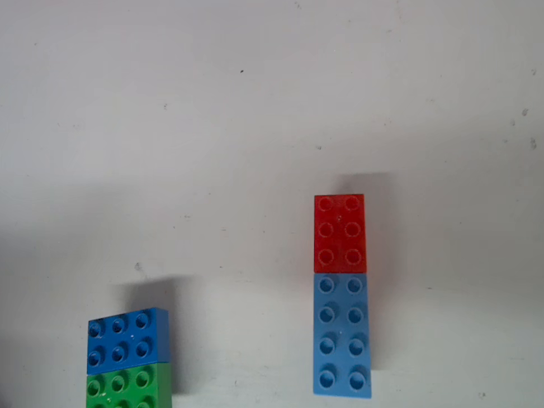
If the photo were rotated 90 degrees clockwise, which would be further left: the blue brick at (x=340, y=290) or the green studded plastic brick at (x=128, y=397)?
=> The green studded plastic brick
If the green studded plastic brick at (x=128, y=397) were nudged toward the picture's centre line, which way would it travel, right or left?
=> Right
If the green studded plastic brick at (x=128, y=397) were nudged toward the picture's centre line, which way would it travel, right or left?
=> Right
